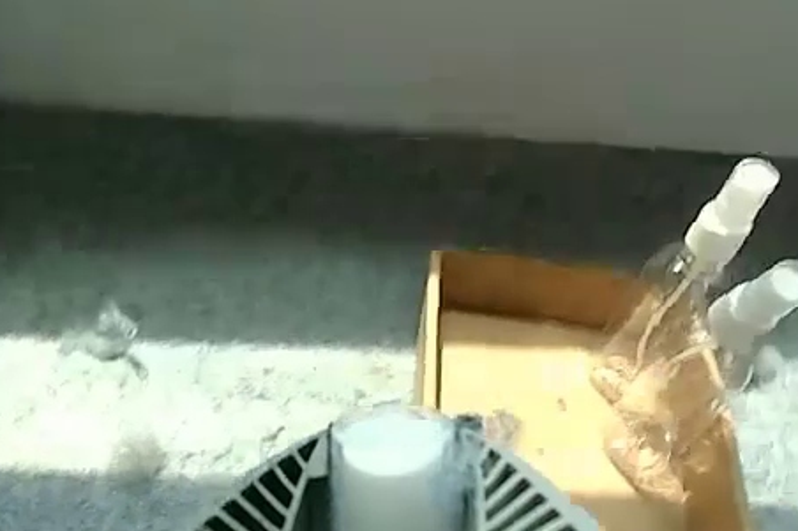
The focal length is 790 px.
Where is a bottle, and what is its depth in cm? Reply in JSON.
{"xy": [744, 316], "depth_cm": 32.3}
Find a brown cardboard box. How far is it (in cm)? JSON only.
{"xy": [511, 325], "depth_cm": 45.8}
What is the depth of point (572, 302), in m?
0.458
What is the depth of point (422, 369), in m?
0.387
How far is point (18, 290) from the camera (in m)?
0.427
